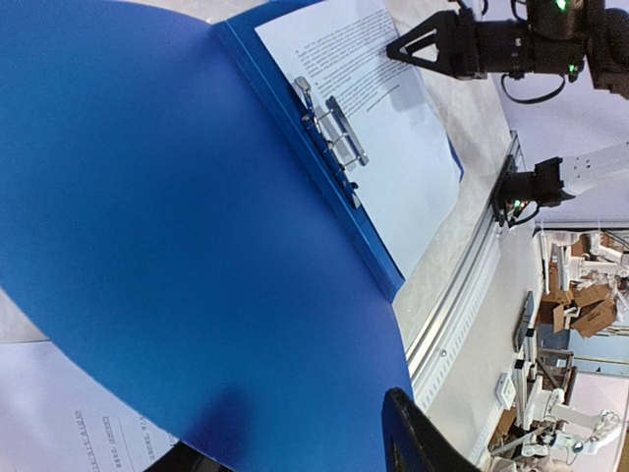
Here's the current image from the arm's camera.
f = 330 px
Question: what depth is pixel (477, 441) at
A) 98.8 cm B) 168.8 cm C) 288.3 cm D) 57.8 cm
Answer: D)

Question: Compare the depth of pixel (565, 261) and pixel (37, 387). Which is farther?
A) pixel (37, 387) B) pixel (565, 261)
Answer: B)

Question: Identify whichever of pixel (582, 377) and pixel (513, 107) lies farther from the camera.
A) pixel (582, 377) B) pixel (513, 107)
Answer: A)

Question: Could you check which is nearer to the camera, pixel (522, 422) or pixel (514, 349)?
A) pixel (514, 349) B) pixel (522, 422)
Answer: A)

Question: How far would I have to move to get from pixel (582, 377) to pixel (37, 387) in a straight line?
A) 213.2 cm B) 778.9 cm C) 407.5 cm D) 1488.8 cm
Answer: C)

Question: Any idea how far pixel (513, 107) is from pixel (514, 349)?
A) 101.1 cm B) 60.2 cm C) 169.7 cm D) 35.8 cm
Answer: B)

